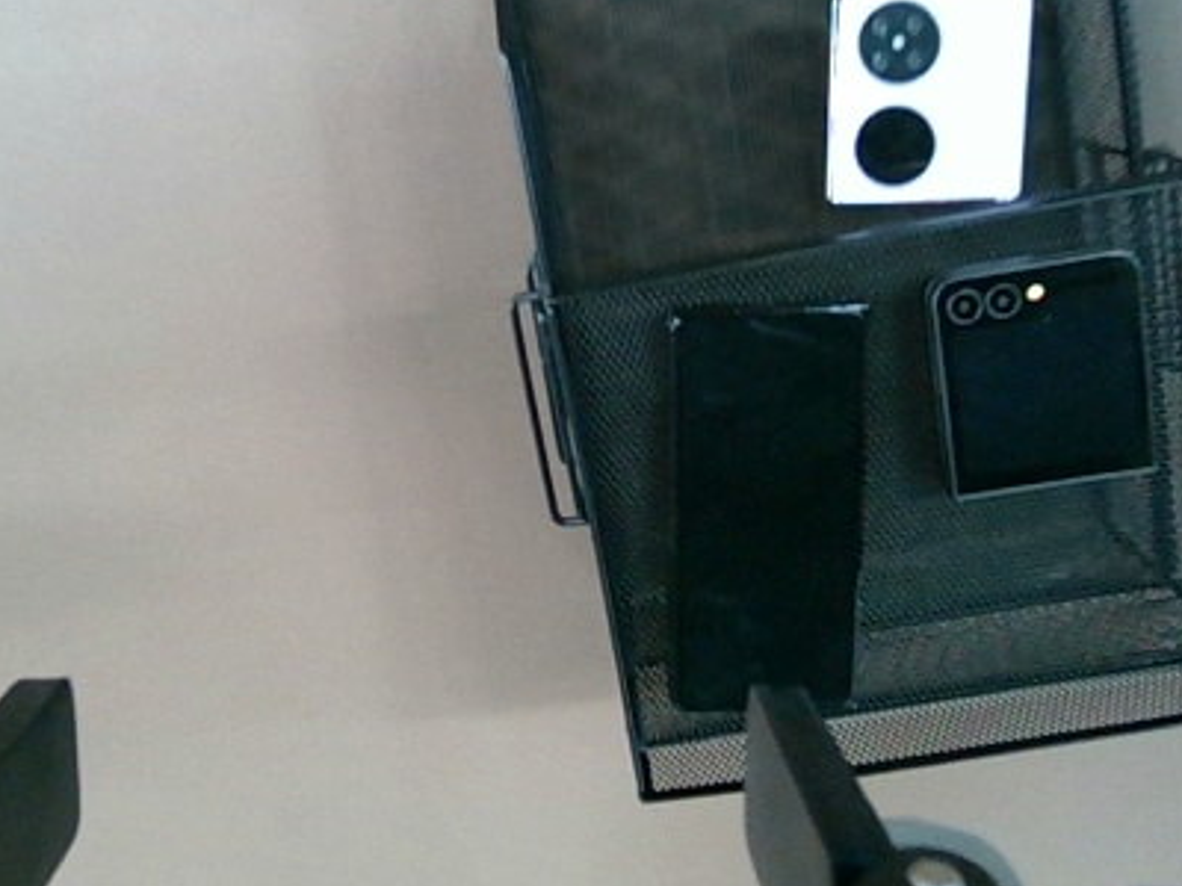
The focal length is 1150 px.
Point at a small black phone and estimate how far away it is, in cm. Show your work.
Location: (1038, 341)
Endpoints: (1030, 262), (1053, 482)
Apparent size = sqrt((1053 - 1030)^2 + (482 - 262)^2) = 221 px
True size ≈ 8.1 cm
Depth = focal length * true size / apparent size = 1150 * 8.1 / 221 = 42.1 cm
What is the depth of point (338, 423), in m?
0.566
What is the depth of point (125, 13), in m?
0.531
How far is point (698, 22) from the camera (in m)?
0.518
